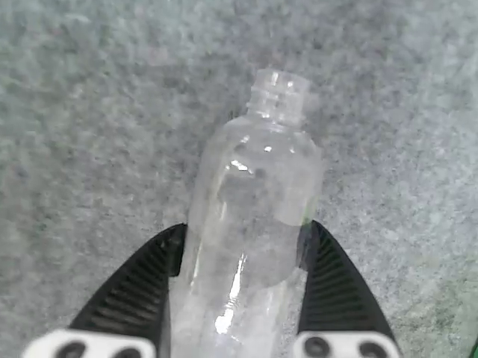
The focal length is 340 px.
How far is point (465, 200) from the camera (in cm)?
15.8
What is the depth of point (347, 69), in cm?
12.9
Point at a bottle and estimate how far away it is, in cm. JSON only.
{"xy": [259, 179], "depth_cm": 12.6}
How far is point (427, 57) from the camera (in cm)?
13.4
